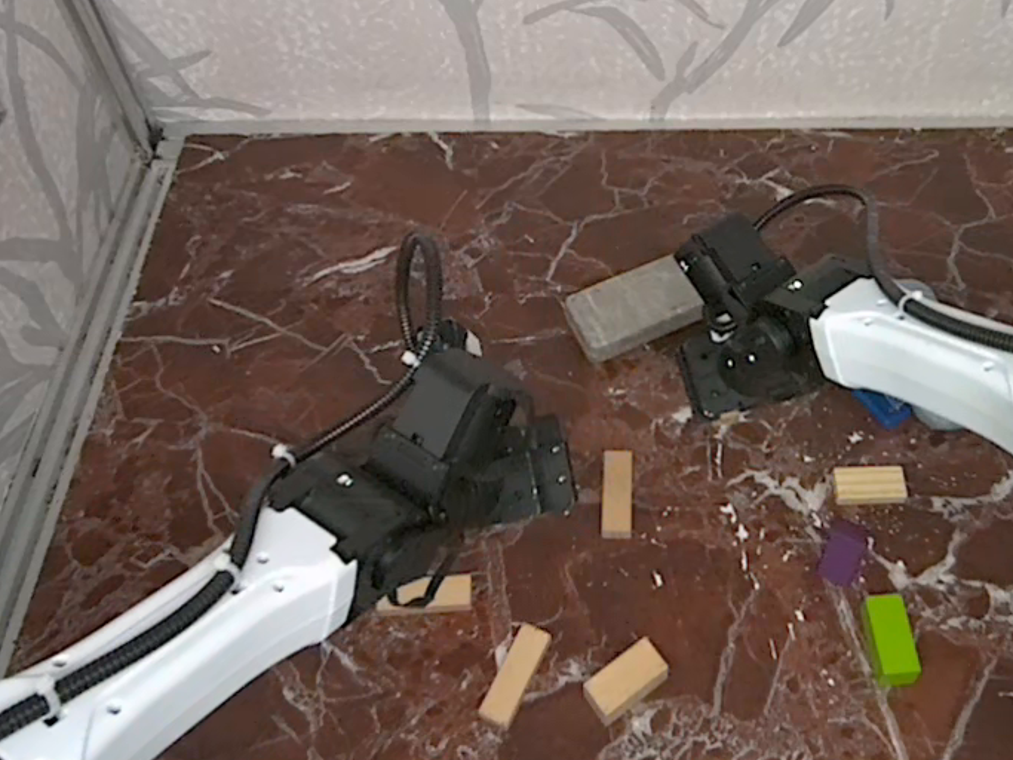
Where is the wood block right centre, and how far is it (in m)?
(855, 483), 0.958 m
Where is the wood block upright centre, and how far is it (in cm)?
(620, 511), 94.0 cm
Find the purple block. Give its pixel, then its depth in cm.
(844, 555), 91.6 cm
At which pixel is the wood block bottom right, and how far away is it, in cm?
(642, 668), 83.8 cm
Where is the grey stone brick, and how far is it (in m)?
(659, 297), 1.054 m
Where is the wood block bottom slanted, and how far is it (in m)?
(531, 643), 0.867 m
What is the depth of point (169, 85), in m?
1.230
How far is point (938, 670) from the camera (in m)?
0.857
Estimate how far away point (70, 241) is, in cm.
114.8
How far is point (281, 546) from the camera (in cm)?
56.0
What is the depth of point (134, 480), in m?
0.966
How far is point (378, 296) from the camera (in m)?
1.097
